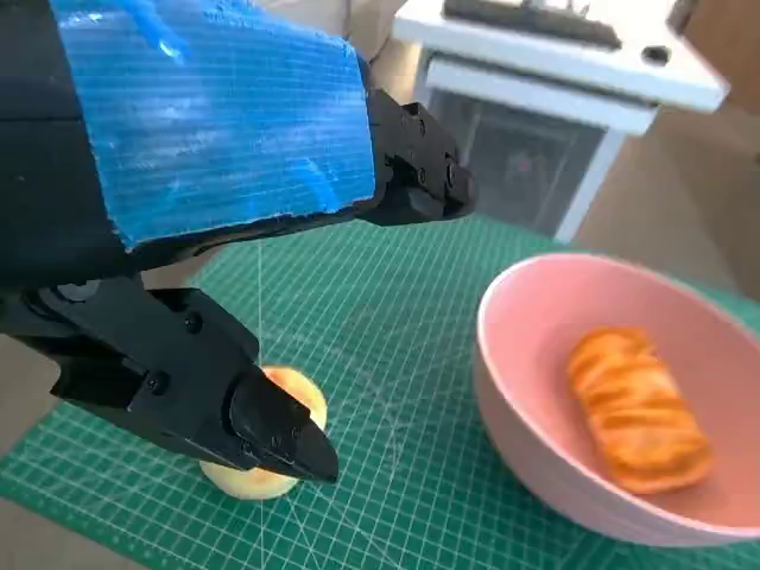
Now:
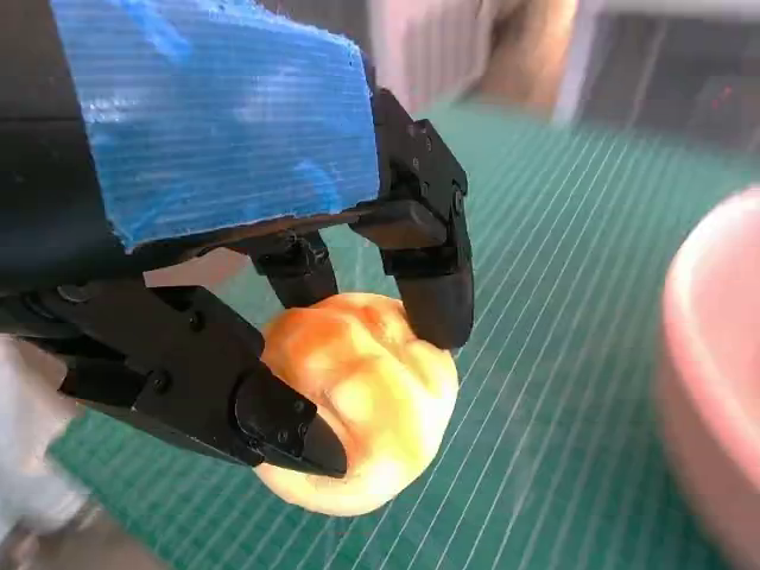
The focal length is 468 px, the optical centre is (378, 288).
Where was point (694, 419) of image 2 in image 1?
[493, 391]
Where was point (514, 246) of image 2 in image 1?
[381, 288]
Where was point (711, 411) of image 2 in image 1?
[500, 384]
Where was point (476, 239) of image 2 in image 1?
[351, 285]
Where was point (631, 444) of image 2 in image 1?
[464, 422]
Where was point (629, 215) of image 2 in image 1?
[459, 265]
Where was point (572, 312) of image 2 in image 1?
[424, 336]
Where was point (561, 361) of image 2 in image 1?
[417, 371]
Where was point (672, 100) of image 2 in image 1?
[488, 165]
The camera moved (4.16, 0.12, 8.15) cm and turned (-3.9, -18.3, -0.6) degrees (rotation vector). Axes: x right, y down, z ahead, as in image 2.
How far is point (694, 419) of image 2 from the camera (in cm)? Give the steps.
Same point in image 1: (493, 391)
Lens distortion: small
Corrected for the turn = (493, 391) rotated by (3.9, 18.3, 0.6) degrees = (667, 372)
Disparity in y = 372 − 419 = -47 px
Pixels from centre = 372 − 288 = 84 px
Depth = (focal length × move down − pixels from centre × move ahead) ÷ disparity = (468 × 0.12 − 84 × 8.15) ÷ (-47) = (56.16 − 684.6) ÷ (-47) = -628.44 ÷ (-47) = 13.4 cm
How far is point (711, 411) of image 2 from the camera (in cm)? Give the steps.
Same point in image 1: (500, 384)
Lens distortion: small
Corrected for the turn = (500, 384) rotated by (3.9, 18.3, 0.6) degrees = (677, 365)
Disparity in y = 365 − 411 = -46 px
Pixels from centre = 365 − 288 = 77 px
Depth = (focal length × move down − pixels from centre × move ahead) ÷ disparity = (468 × 0.12 − 77 × 8.15) ÷ (-46) = (56.16 − 627.55) ÷ (-46) = -571.39 ÷ (-46) = 12.4 cm
